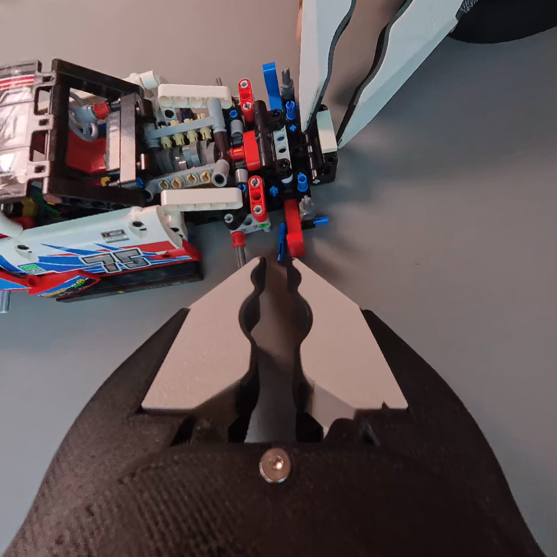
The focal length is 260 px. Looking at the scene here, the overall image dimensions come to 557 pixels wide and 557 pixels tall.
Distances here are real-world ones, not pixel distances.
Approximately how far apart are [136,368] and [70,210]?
10.7 centimetres

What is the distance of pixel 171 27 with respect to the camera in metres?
0.22

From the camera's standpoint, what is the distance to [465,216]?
14.7 cm

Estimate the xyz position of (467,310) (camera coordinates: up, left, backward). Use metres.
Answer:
(-0.017, -0.097, -0.136)

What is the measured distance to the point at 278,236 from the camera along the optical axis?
0.15 metres

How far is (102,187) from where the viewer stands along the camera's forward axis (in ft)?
0.39

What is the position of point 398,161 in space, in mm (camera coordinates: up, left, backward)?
(70, -72, -160)

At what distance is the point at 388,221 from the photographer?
15.3cm

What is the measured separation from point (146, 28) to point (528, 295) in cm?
32.7

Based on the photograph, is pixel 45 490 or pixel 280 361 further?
pixel 280 361

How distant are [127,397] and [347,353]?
0.06 m

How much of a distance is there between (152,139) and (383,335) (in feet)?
0.50

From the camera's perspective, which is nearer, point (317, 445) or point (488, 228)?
point (317, 445)

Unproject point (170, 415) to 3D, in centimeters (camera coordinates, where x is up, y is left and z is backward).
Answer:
(-3.3, 2.6, -6.2)

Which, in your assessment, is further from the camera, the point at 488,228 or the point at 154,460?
the point at 488,228

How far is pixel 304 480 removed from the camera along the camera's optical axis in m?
0.05

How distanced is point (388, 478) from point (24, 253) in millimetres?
179

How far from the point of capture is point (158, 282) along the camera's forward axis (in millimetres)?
159

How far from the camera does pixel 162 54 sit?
0.21 m

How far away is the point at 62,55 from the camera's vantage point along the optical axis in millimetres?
230

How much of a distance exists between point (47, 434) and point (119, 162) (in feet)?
0.54
